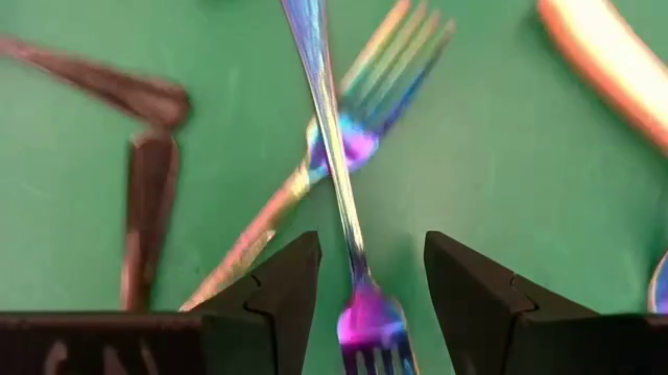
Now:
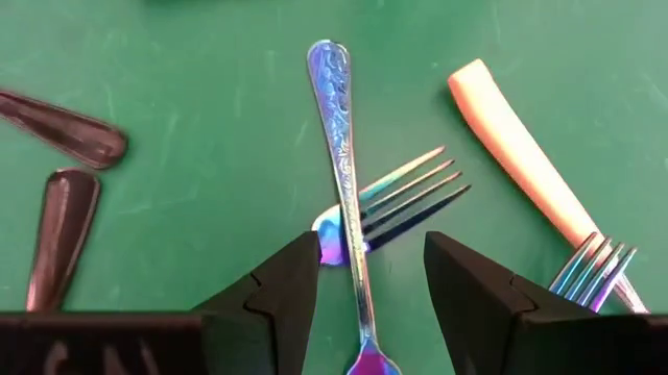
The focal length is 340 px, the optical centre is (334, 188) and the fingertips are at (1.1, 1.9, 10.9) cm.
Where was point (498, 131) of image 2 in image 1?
[592, 41]
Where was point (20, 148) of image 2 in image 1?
[92, 116]
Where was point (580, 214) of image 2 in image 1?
out of view
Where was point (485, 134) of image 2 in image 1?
[578, 50]
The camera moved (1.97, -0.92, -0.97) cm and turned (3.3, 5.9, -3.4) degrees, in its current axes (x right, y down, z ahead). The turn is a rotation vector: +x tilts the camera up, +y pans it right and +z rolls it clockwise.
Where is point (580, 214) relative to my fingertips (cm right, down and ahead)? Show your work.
Match in image 1: out of view, so can't triangulate
Estimated depth ≈ 15.9 cm
Right of the camera ≈ 11.7 cm
Down from the camera ≈ 1.2 cm
Offset = (right, down, depth) − fingertips = (11.7, 1.2, 15.9) − (1.1, 1.9, 10.9) = (10.6, -0.7, 5.0) cm
Between the fingers? no
